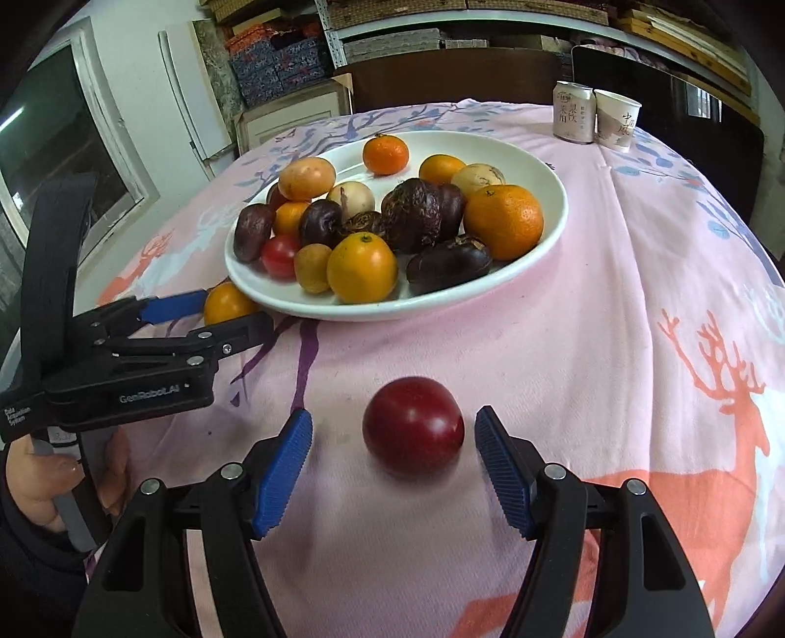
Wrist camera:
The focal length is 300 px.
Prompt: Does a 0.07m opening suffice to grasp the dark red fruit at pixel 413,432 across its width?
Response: Yes.

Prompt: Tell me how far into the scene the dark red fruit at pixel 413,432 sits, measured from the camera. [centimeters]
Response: Estimated at 10.0cm.

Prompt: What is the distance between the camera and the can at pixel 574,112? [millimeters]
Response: Somewhere near 269mm.

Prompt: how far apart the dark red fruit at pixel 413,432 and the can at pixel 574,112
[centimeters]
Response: It's about 44.3cm.

